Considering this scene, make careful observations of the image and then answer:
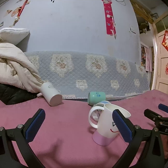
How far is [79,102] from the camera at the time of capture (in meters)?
0.449

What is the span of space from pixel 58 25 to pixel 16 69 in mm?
611

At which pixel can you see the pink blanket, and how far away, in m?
(65,123), 0.241 m

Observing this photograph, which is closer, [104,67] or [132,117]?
[132,117]

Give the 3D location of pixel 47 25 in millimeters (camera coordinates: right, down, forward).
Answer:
(-359, -613, 595)

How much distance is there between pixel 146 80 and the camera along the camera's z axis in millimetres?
738

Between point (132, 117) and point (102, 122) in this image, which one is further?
point (132, 117)

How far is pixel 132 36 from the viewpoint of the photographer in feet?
2.495

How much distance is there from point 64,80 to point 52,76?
0.336ft

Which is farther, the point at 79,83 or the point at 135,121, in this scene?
the point at 79,83

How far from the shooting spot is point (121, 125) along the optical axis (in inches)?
3.03

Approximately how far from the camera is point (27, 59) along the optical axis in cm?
38.1

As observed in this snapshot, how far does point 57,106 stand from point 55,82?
10.69 inches

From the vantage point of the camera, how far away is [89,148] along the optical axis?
0.148m

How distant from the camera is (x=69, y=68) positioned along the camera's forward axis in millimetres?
610

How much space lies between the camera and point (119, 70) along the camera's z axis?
687 mm

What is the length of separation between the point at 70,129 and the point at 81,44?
710 millimetres

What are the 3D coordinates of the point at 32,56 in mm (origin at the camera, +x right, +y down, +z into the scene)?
(-442, -251, 561)
